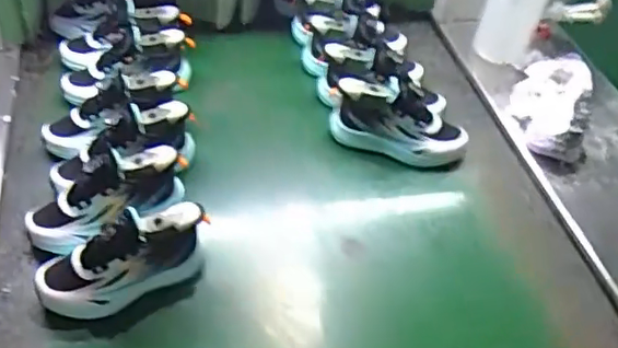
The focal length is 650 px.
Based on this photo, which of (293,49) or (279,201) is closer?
(279,201)

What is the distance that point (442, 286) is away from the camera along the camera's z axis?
34.01 inches

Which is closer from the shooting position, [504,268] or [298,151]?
[504,268]

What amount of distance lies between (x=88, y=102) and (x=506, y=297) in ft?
2.156

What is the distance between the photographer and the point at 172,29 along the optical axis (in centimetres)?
107.9

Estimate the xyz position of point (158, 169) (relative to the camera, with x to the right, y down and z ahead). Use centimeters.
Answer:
(-20.6, -0.7, 86.9)

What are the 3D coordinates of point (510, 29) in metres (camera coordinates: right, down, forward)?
(0.349, -0.253, 1.150)

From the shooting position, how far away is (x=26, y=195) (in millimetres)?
941

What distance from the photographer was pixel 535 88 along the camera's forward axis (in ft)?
3.562

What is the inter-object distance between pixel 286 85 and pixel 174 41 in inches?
9.21

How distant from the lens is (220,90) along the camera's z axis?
110.4 cm

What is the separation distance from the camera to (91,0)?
1.150 meters

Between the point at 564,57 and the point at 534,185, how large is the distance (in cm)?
26.4

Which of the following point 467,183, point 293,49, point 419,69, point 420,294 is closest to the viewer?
point 420,294

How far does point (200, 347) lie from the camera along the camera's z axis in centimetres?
77.1

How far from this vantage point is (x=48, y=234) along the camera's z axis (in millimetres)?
823

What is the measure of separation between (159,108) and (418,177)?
0.414 metres

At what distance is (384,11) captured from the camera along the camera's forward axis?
4.210 feet

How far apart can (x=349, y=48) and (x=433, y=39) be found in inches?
9.68

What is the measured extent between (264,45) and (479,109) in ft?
1.379

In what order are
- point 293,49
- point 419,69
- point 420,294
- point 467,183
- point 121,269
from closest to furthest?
point 121,269 < point 420,294 < point 467,183 < point 419,69 < point 293,49

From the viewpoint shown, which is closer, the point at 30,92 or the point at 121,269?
the point at 121,269

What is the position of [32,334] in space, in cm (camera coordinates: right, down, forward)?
(-33.6, 19.4, 77.1)
